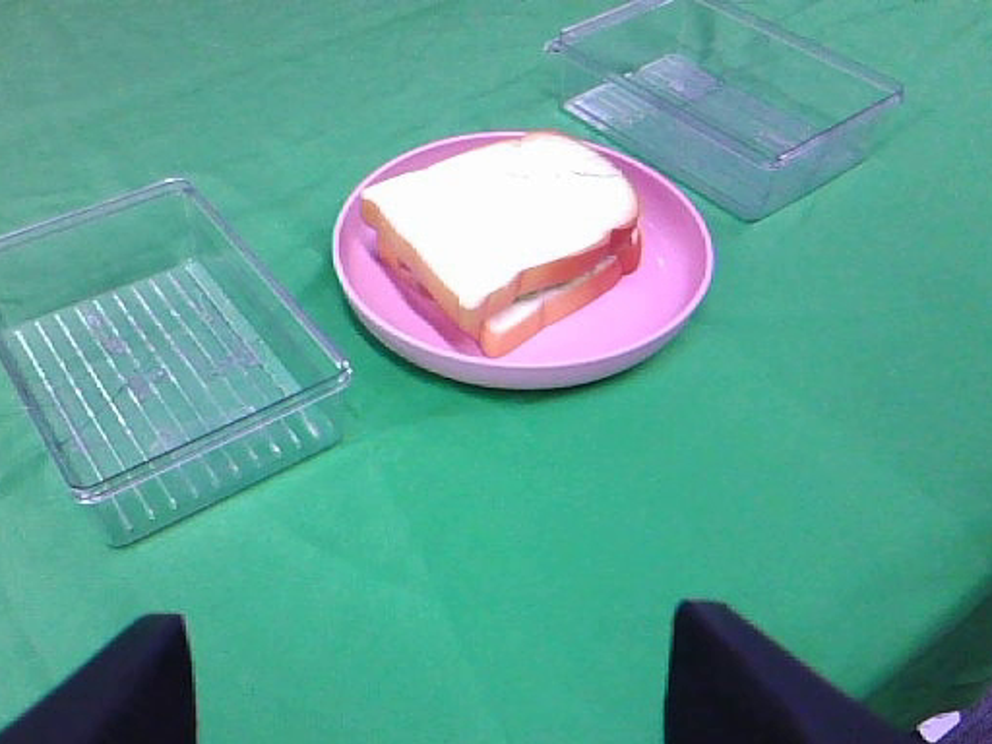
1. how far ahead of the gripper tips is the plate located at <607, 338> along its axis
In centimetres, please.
approximately 39.8 cm
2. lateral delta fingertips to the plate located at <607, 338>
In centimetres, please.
right: 10.5 cm
